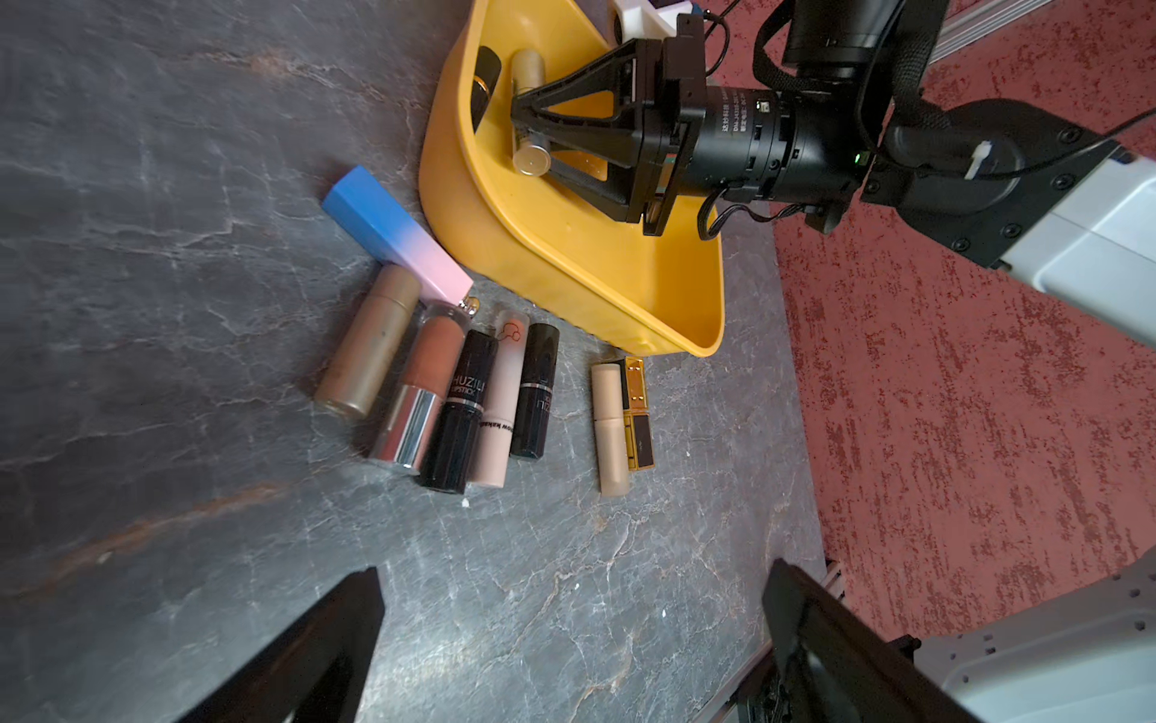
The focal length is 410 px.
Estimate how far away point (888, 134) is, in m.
0.197
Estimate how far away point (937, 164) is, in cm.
18.8
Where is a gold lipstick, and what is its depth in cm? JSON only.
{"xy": [530, 68], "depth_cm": 25.7}
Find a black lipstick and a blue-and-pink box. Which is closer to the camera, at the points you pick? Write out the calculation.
Black lipstick: at (485, 81), depth ≈ 24.0 cm
Blue-and-pink box: at (395, 231), depth ≈ 18.6 cm
Depths: 18.6 < 24.0
Closer to the camera: blue-and-pink box
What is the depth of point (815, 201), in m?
0.241
